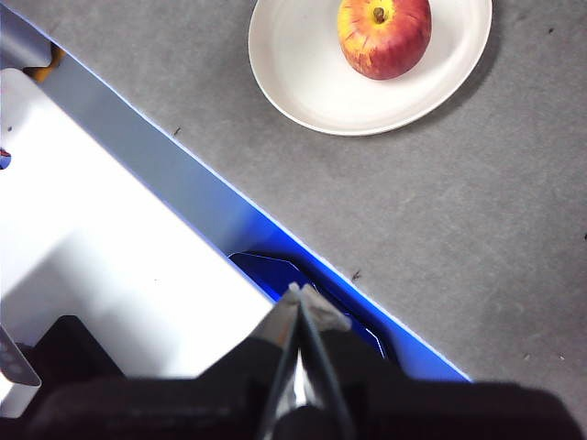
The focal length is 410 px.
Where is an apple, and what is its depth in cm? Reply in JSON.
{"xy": [385, 35], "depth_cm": 29.8}
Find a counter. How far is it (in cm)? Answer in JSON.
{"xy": [440, 229], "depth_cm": 31.4}
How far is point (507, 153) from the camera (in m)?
0.31
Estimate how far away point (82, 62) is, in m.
0.44
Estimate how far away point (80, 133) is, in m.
0.42
